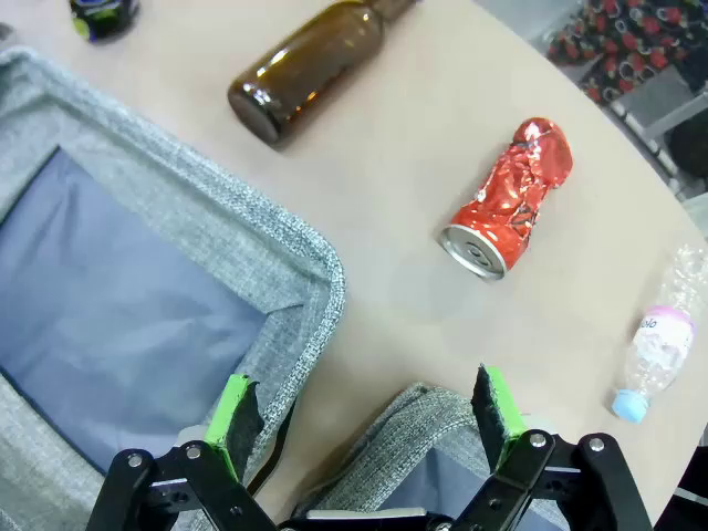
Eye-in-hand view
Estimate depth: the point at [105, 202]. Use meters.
0.237 meters

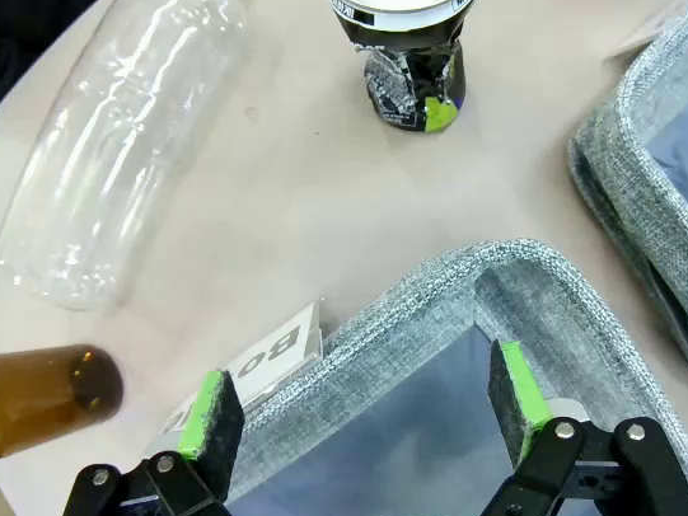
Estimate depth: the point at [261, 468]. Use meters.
0.243 meters

